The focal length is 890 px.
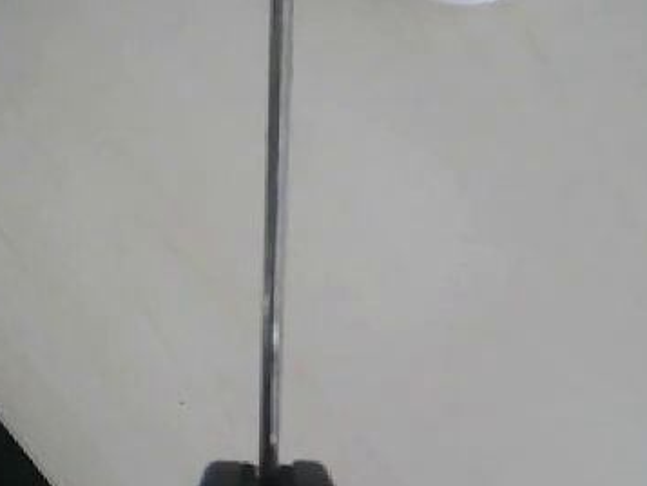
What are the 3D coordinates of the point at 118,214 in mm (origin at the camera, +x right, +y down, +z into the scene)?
(-61, -8, 262)

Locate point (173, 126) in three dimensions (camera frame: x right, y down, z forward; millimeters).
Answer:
(-45, -35, 264)

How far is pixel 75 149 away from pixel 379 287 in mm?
99

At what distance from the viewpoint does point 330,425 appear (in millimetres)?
257

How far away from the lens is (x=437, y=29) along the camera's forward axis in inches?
10.43

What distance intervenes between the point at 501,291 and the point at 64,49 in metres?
0.147

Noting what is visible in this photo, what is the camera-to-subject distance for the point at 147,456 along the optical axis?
0.257 metres

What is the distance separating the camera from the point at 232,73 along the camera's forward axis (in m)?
0.264

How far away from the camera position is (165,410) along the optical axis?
258mm

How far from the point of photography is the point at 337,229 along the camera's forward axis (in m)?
0.261

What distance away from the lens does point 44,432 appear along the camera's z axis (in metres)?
0.258

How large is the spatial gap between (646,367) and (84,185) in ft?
0.556

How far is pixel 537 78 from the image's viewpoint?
0.264m

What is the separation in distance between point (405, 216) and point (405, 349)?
3.8 centimetres

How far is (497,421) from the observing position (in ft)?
0.843

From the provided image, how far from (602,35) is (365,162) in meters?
0.076

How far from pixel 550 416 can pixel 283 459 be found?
7.7cm

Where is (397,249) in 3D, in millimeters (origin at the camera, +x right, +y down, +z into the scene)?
(21, 2, 261)
